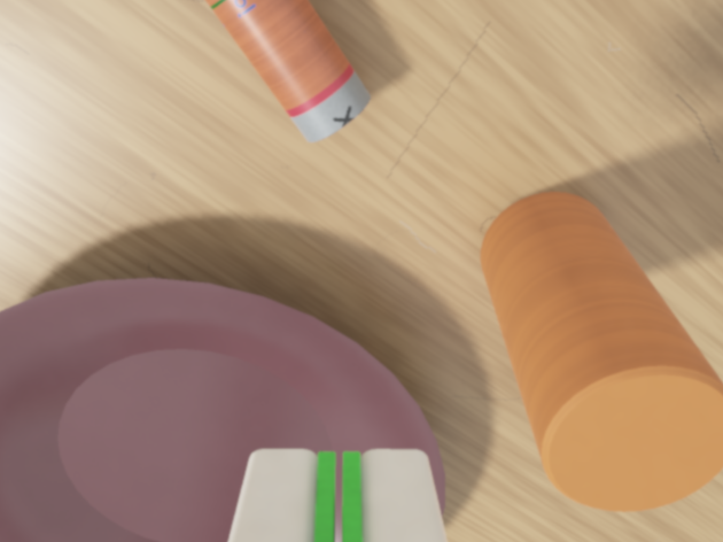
Prompt: Give me the range from the camera to the plate near x=171, y=410.
Response: The plate near x=171, y=410 sits about 0.213 m away.

Prompt: the depth at the spot at pixel x=720, y=219?
Response: I'd estimate 0.185 m.

Prompt: Less than 0.049 m from the camera: is that where the cylinder near x=600, y=359 is? (Y/N)
Response: N.

Prompt: How far back from the lens is the spot at pixel x=274, y=291?
Response: That's 0.196 m.

Prompt: The plate near x=171, y=410 from the cylinder near x=600, y=359, distance?
Response: Around 0.140 m.

Prompt: Which is nearest the camera out of the spot at pixel x=108, y=114 and the spot at pixel x=176, y=381?
Response: The spot at pixel x=108, y=114.

